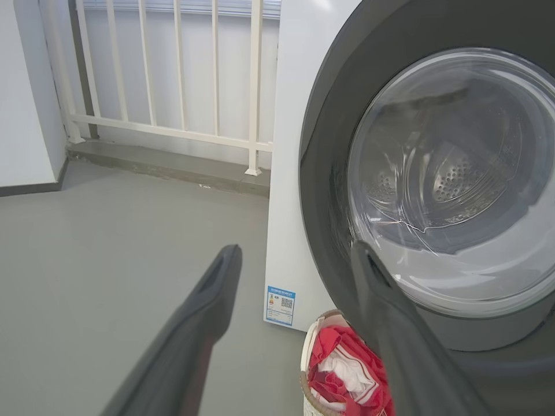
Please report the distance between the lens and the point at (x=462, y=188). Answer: About 46.2 centimetres.
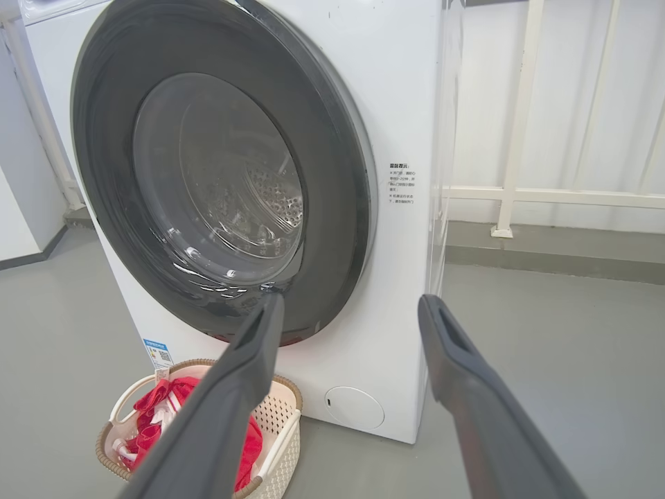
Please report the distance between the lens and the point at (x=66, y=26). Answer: About 44.0 centimetres.
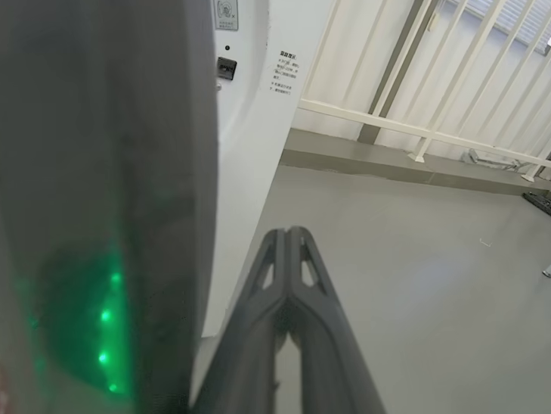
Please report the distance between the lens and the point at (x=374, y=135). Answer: About 166.0 centimetres.
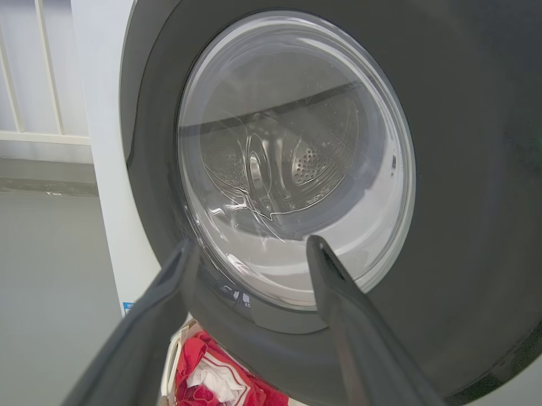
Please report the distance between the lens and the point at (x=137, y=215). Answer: About 44.3 centimetres.
